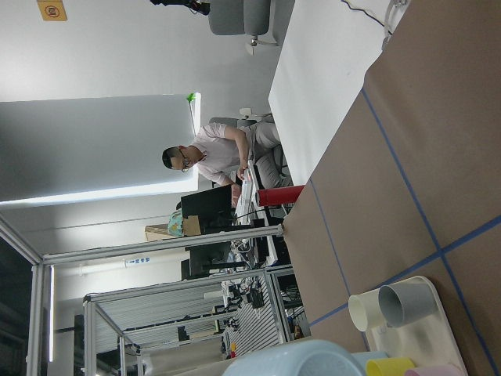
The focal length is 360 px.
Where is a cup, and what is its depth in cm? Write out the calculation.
Pixel: (405, 303)
Opposite edges: (380, 310), (431, 292)
Span in pixels = sqrt((431 - 380)^2 + (310 - 292)^2) = 54 px
True span: about 9.8 cm
Distance from the camera = focal length * true span / span in pixels = 360 * 9.8 / 54 = 65.3 cm
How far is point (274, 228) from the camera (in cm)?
146.8
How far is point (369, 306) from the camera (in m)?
0.750
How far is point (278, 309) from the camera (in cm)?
185.5
